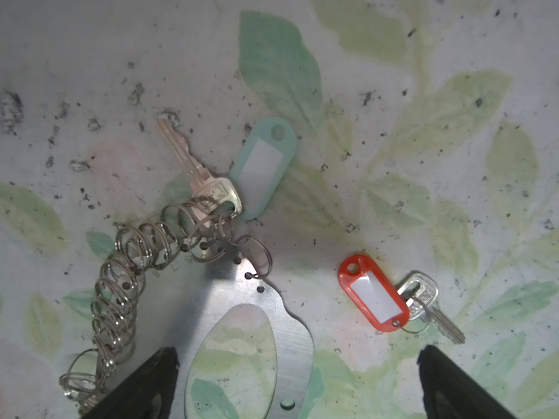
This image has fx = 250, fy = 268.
Horizontal move in the image needed to bring the keys to the single key: left.
The horizontal direction the teal tag at pixel (263, 168) must move in the image to reach the red tag at pixel (375, 293) is right.
Toward the red tag at pixel (375, 293), the teal tag at pixel (263, 168) must move in the image in this vertical direction: down.
